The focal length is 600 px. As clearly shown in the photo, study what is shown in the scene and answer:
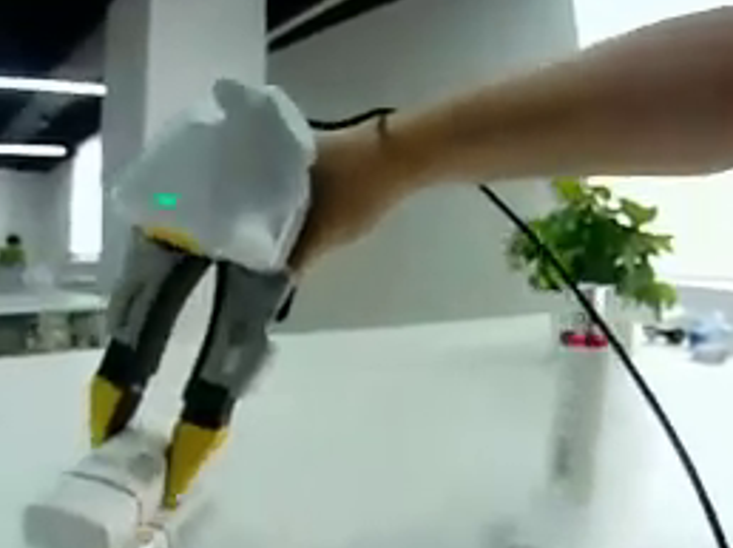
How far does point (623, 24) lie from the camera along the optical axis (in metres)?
2.426

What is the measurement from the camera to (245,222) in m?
0.237

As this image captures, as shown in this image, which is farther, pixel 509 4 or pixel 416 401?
pixel 509 4

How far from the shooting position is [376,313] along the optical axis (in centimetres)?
349.1

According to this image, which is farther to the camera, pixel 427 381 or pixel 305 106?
pixel 305 106

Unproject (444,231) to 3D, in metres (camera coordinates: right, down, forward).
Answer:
(0.412, -0.223, 3.150)

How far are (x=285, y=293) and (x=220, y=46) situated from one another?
3.023 meters

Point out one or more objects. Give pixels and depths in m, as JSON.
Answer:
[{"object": "potted plant", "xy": [598, 248], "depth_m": 1.085}, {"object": "white table", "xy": [450, 433], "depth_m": 0.631}]

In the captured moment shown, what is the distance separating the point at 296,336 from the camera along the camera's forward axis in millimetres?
1375

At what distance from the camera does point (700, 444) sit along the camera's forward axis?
0.573 meters

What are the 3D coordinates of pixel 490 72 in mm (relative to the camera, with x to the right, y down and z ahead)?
(654, -1017, 2916)

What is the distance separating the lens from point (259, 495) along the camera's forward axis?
17.14 inches

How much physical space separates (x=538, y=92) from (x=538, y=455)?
37.7 centimetres

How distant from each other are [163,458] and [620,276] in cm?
98.8

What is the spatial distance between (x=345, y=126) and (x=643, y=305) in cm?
97.8

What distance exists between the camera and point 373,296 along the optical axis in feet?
11.500

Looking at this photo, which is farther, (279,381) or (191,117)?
(279,381)

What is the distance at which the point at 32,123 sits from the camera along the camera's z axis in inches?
188.62
